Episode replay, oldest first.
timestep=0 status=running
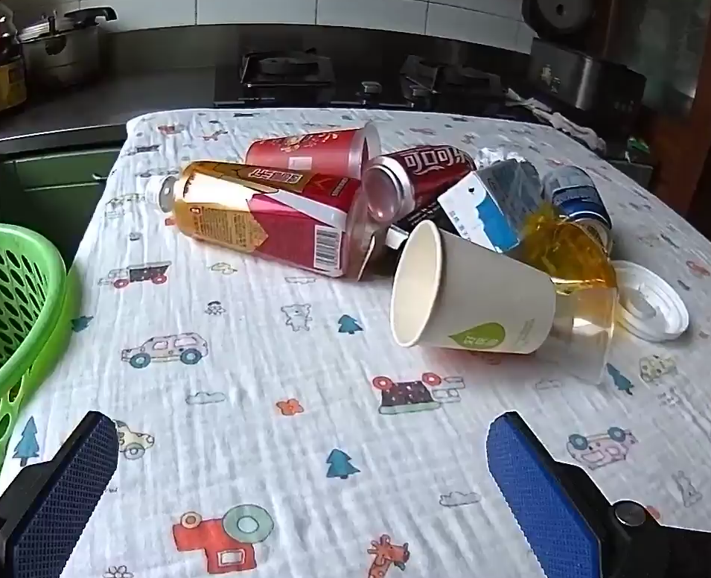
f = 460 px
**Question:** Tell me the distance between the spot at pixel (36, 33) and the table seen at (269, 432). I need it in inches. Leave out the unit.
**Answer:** 41.7

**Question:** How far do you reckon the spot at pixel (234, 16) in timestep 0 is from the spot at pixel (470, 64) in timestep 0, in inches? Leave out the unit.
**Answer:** 28.1

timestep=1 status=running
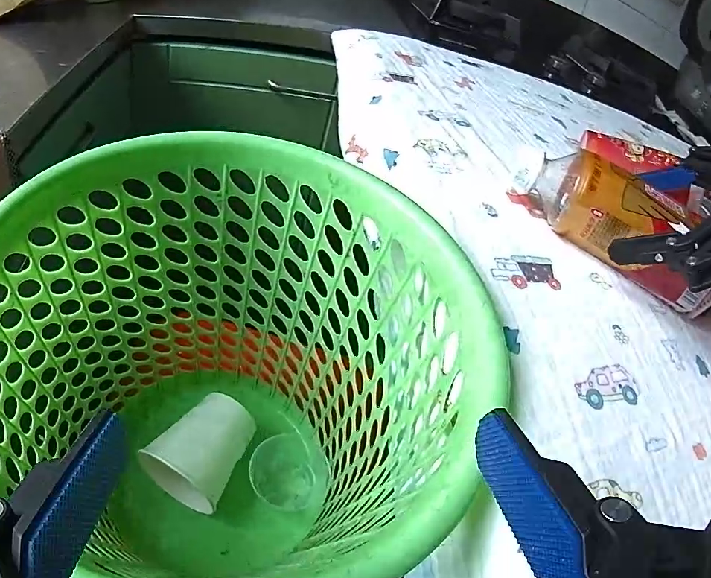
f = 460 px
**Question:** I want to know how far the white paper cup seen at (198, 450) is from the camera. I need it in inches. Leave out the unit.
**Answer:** 12.6

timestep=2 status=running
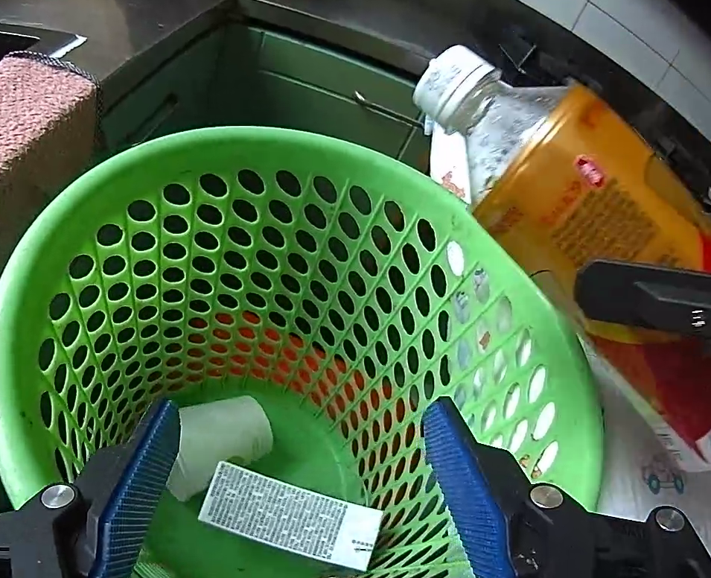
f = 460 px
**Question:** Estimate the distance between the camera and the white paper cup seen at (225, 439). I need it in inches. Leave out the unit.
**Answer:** 12.9

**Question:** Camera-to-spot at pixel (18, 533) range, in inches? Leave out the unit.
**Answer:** 2.2

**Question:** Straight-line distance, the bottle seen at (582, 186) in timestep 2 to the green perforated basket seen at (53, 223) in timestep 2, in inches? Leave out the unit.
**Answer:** 7.4

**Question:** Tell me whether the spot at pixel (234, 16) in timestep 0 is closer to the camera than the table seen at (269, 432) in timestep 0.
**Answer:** no

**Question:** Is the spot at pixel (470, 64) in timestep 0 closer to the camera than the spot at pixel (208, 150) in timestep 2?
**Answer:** no

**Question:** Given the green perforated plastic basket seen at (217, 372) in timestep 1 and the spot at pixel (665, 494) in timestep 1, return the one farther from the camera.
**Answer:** green perforated plastic basket seen at (217, 372) in timestep 1

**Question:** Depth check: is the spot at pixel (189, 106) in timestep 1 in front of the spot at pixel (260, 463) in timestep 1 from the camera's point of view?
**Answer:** no

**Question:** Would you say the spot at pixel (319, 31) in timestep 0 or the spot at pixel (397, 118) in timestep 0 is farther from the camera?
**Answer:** spot at pixel (319, 31) in timestep 0

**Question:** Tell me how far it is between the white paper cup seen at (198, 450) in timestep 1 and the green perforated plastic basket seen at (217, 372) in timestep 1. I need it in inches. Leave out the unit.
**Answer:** 3.8

